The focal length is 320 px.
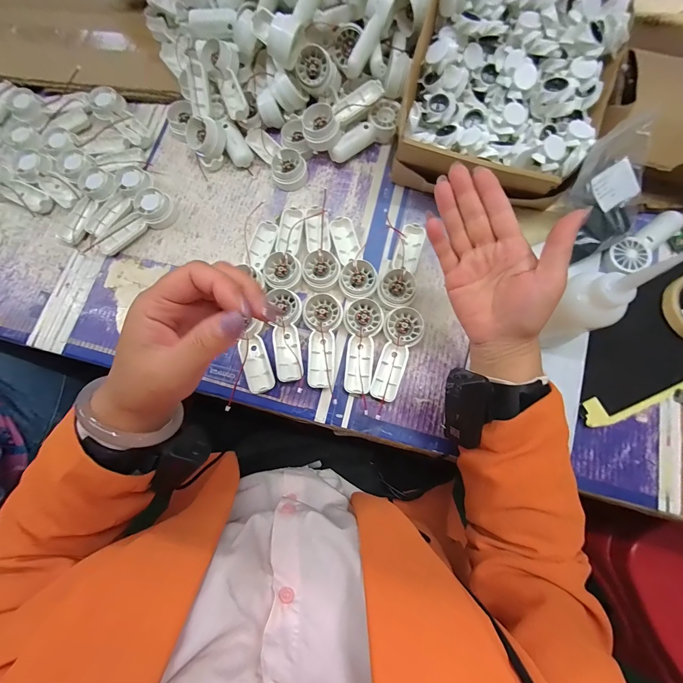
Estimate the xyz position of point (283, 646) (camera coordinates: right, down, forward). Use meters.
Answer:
(-0.037, 0.195, 0.204)

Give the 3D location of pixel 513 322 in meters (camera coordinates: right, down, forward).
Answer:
(0.143, -0.016, 0.264)

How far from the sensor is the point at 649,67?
369mm

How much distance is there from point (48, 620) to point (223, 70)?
1.914 feet

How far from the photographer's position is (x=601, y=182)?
353 millimetres

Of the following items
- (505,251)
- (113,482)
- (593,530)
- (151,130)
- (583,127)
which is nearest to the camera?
(113,482)

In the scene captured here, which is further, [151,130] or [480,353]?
[151,130]

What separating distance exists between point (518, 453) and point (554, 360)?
5.94 inches

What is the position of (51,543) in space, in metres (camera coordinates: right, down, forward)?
(-0.226, 0.157, 0.248)

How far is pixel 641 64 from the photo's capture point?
372mm

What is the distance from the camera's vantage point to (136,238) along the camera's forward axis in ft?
1.403

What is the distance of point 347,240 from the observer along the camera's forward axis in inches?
16.36

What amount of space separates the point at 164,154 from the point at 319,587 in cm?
56.8

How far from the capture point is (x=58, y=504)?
23.6cm

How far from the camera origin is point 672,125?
1.174ft

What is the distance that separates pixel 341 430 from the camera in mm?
369

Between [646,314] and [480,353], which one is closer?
[480,353]

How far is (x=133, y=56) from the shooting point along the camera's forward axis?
0.542m

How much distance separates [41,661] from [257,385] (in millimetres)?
244

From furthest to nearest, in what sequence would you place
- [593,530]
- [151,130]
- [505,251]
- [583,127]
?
[593,530]
[151,130]
[583,127]
[505,251]

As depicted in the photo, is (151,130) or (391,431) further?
(151,130)
